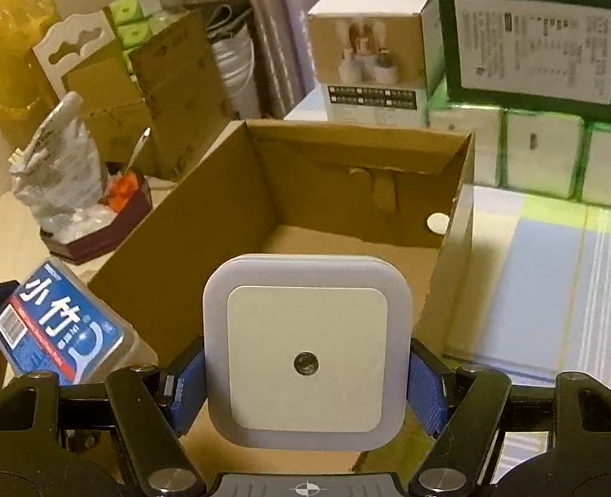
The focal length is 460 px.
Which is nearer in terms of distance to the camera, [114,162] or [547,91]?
[547,91]

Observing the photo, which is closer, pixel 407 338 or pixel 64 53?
pixel 407 338

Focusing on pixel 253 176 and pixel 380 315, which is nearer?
pixel 380 315

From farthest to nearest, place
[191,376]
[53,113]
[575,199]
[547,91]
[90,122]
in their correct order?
[90,122] → [53,113] → [575,199] → [547,91] → [191,376]

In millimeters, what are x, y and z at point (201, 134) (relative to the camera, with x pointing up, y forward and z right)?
(341, 1330, -313)

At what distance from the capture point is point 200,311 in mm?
401

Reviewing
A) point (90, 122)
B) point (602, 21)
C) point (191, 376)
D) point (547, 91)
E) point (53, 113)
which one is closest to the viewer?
point (191, 376)

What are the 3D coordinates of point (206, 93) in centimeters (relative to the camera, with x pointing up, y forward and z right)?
(47.4, 134.0, -30.6)

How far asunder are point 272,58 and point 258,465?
5.102 ft

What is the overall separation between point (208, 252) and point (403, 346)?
30.3cm

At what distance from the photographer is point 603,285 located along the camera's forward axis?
0.348 metres

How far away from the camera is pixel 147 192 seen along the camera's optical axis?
1.130 meters

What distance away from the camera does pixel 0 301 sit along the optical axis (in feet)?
0.648

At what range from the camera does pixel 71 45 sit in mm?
1228

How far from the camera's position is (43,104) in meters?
1.255

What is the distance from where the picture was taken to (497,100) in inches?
15.95

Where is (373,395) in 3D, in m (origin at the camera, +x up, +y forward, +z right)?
(-0.040, 0.121, 0.019)

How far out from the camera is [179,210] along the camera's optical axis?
361 mm

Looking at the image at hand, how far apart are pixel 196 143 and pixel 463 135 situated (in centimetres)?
110.3

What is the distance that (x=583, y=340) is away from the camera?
318 millimetres

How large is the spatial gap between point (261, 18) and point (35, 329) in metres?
1.572

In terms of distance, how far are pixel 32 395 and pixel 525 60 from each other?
0.432 m

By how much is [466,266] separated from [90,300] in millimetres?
305
